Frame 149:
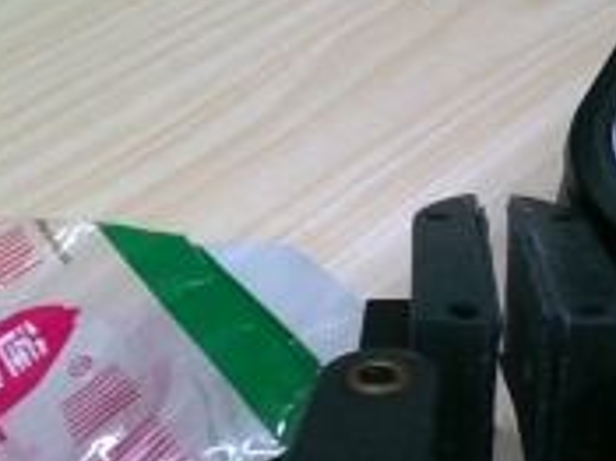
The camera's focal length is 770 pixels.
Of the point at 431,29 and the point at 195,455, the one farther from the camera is the point at 431,29.
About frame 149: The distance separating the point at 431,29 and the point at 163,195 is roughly 4 inches.
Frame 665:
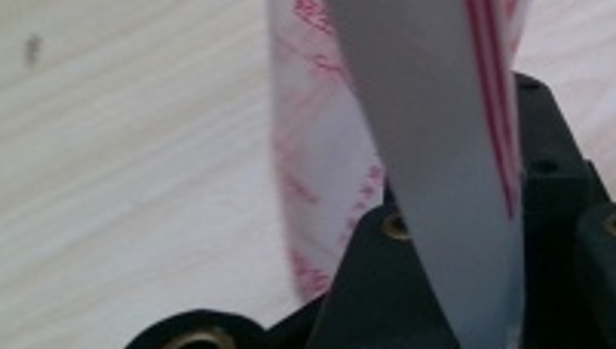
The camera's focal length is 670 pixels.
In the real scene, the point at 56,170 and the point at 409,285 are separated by 9 inches, point to point.
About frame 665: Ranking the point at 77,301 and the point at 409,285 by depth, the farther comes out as the point at 77,301.
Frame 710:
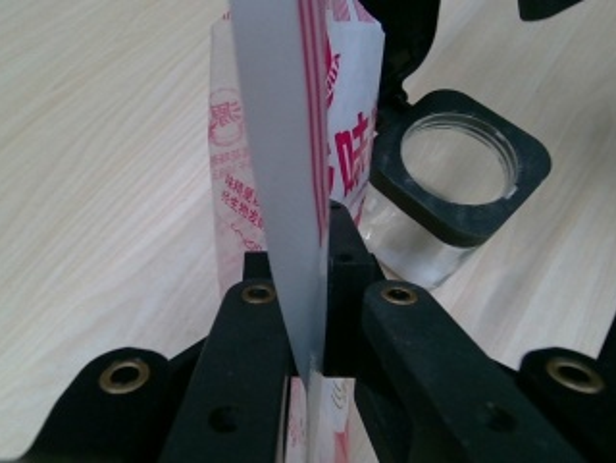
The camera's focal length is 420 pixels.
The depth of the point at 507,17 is 15 inches.
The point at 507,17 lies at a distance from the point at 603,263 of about 9 inches.
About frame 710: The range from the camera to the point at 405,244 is 9 inches.
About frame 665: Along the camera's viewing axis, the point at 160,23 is 12 inches out.
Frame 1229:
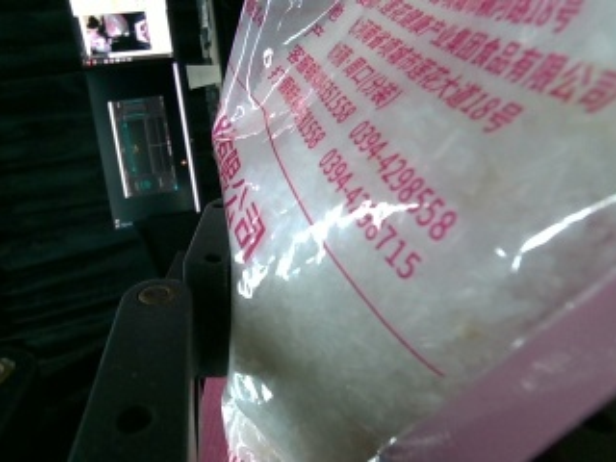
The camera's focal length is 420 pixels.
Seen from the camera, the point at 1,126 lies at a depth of 89 inches.
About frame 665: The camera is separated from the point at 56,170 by 11 inches.
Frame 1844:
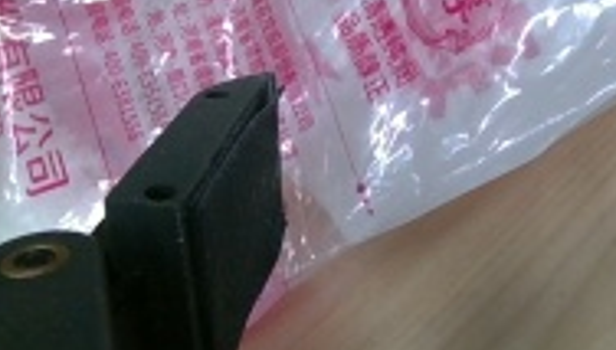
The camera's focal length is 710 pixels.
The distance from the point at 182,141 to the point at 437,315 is 3 inches.
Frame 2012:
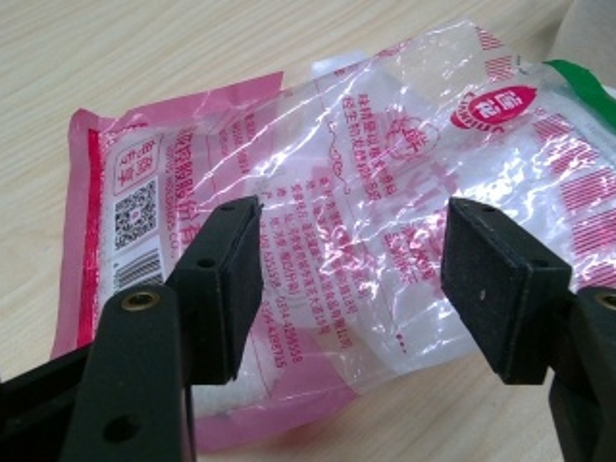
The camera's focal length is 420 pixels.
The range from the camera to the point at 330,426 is 6 inches.
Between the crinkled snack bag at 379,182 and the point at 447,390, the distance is 3 inches.
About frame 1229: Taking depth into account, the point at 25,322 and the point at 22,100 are 54 inches apart.
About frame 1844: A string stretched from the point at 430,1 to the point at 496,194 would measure 2 inches.
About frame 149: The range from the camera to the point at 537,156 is 8 inches.
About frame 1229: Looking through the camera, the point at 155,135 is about 72 inches away.
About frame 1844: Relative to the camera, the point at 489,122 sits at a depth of 4 inches.
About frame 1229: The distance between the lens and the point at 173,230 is 78 inches.
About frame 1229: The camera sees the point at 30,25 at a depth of 85 inches.
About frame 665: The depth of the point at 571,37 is 10 inches.
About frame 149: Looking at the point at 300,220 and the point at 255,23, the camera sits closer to the point at 300,220.
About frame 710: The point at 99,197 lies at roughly 11 inches from the camera.
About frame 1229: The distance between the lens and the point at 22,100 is 88 inches.
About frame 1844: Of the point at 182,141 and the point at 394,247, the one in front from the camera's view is the point at 182,141.
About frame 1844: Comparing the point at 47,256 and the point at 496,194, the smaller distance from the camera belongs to the point at 47,256.
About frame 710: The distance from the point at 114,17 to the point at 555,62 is 16 inches.
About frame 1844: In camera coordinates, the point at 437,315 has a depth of 6 inches.
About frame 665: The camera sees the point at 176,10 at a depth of 12 inches.
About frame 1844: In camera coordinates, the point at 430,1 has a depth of 5 inches.
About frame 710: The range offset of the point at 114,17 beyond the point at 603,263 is 4 inches.
